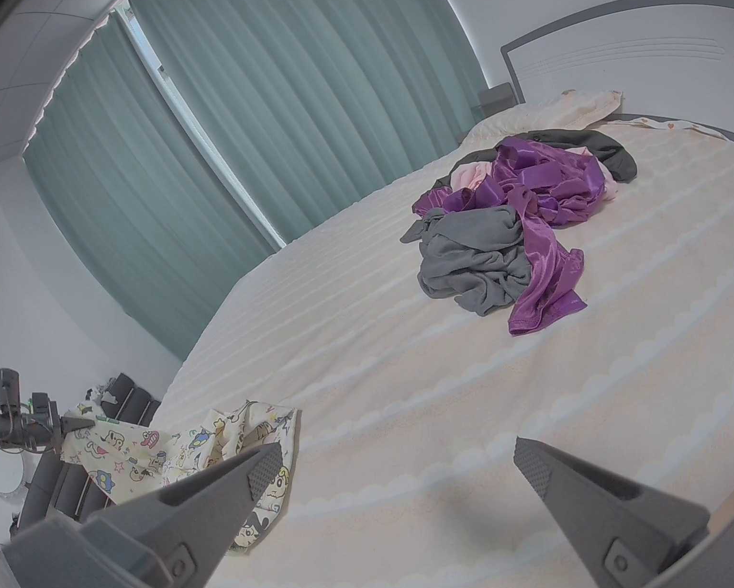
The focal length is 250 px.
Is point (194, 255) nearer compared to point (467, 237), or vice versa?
point (467, 237)

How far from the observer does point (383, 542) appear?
12.8cm

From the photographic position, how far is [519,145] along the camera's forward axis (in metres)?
0.334

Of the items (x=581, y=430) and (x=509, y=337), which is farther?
(x=509, y=337)

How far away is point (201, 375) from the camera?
0.608 m

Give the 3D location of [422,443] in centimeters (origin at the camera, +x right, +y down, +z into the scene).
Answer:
(4.5, 12.4, 18.0)

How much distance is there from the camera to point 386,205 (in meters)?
0.901

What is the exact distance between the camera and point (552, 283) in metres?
0.217

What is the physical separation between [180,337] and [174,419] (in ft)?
6.488

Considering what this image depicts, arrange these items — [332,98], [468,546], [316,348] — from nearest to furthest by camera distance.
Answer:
[468,546], [316,348], [332,98]

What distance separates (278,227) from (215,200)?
0.483m

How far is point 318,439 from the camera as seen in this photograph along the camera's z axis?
0.242 metres

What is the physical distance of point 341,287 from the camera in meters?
0.521

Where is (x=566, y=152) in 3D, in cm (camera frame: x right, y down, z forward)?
(33.1, -25.6, 31.6)

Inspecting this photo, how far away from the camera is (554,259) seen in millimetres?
213

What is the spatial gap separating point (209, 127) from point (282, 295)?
56.09 inches

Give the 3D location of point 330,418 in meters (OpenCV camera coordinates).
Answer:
(-0.044, 0.139, 0.258)

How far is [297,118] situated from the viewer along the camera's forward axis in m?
1.355

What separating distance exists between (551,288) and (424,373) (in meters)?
0.161

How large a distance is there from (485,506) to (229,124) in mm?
1938

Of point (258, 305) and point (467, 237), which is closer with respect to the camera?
point (467, 237)

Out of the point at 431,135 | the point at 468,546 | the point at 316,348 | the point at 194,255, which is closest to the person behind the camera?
the point at 468,546

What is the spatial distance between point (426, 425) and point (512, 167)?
1.372 ft
